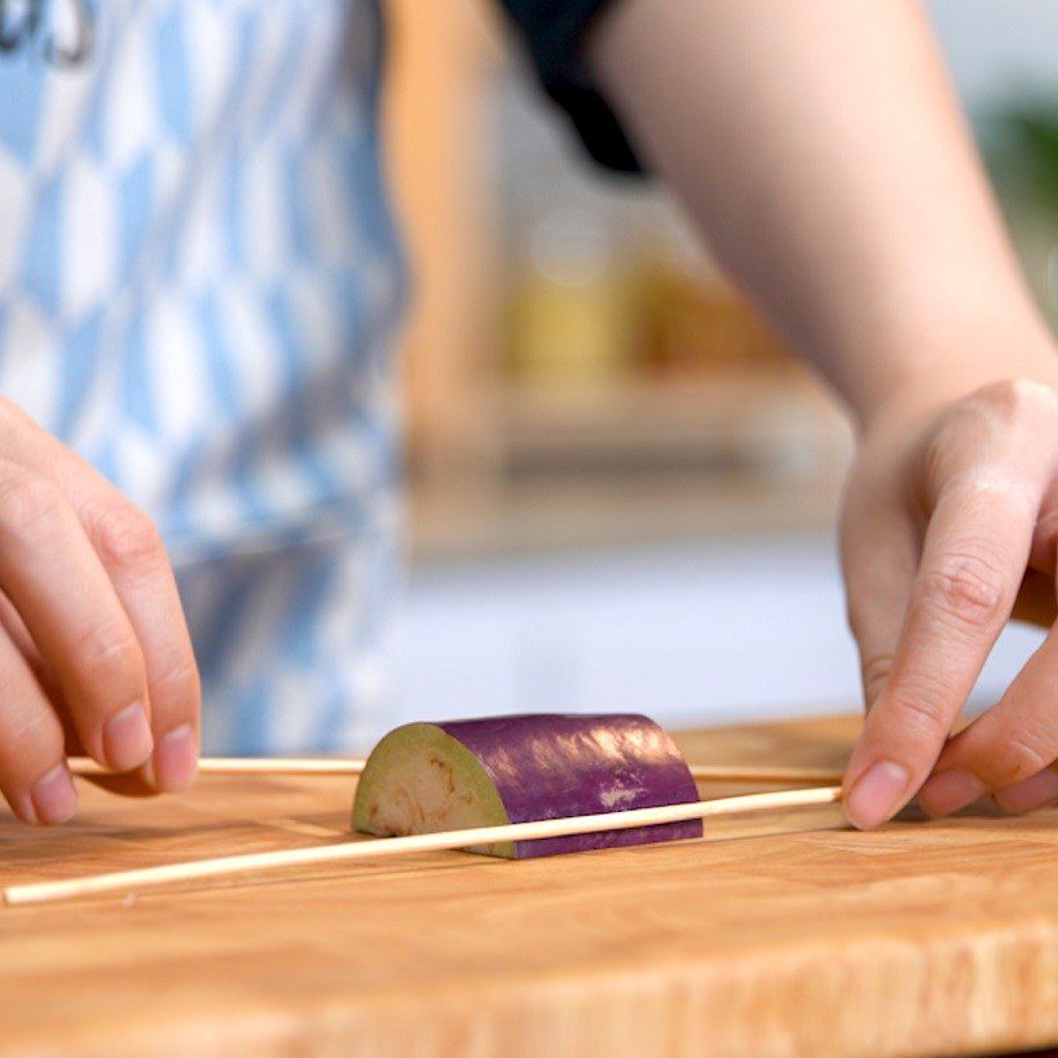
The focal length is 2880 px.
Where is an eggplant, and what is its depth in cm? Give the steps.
Position in the image: (525, 779)
Edge pixels: (359, 784), (689, 776)
Size in pixels = sqrt((689 - 359)^2 + (784 - 776)^2) = 330 px
Real size: about 6.6 cm
Depth = focal length * real size / size in pixels = 2880 * 6.6 / 330 = 57.6 cm
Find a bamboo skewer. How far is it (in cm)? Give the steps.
Position in the image: (355, 767)
Edge pixels: (69, 762), (836, 773)
Size in pixels = sqrt((836 - 69)^2 + (773 - 762)^2) = 767 px
Real size: about 16.4 cm
Depth = focal length * real size / size in pixels = 2880 * 16.4 / 767 = 61.6 cm
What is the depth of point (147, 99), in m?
0.800
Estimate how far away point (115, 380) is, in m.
0.814
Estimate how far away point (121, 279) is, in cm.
79.9
